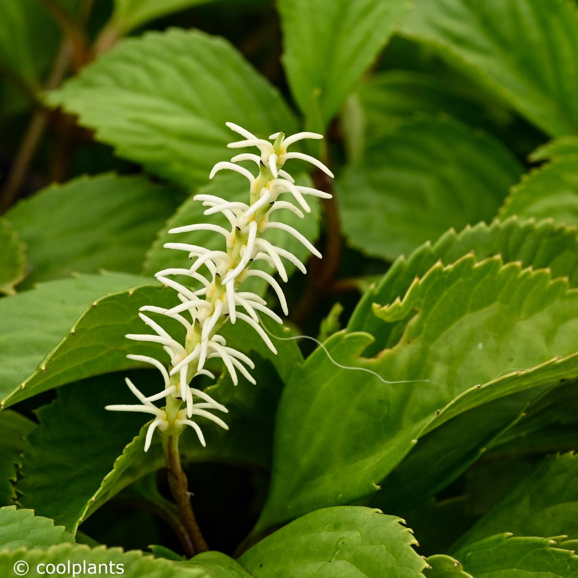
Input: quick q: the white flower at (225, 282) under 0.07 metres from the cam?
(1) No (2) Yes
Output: 1
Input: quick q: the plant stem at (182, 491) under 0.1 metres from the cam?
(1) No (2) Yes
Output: 1
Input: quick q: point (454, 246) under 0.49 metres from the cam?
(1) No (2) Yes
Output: 2
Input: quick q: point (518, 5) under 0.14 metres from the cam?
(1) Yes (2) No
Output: 2
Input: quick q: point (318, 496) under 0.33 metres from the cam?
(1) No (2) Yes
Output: 2
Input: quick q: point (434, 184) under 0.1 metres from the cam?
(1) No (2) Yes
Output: 1
